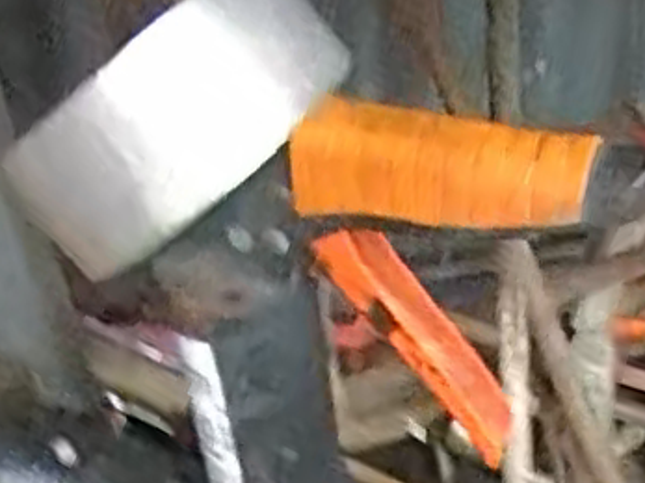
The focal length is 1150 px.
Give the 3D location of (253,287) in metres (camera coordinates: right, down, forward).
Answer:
(-0.022, 0.014, 0.362)

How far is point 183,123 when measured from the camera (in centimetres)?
32.7

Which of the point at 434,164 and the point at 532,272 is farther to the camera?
the point at 532,272

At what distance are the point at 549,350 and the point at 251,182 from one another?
323 millimetres

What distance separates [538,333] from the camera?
2.020 ft

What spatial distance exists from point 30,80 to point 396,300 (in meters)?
0.28

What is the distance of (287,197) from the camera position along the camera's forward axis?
1.100 feet

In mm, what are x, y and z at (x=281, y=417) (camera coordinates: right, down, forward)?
(-14, 59, 389)

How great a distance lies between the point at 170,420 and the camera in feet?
2.51

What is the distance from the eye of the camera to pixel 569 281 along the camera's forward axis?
0.62 metres

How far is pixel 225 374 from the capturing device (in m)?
0.38

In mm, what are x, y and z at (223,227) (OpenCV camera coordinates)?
(-30, -4, 354)

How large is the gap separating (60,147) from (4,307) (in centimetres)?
36.5

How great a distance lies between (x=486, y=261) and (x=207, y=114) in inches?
9.70

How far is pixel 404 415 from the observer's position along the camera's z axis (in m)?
0.74

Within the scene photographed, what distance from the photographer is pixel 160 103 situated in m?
0.33

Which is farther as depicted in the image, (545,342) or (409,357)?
(545,342)

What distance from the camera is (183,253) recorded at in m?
0.37

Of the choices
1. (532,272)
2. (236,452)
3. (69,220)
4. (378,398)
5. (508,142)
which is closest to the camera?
(508,142)

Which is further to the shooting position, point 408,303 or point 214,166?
point 408,303

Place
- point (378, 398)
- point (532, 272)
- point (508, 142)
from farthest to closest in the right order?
point (378, 398) → point (532, 272) → point (508, 142)

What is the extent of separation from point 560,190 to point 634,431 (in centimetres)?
48.0

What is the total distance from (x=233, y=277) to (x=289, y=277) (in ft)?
0.06
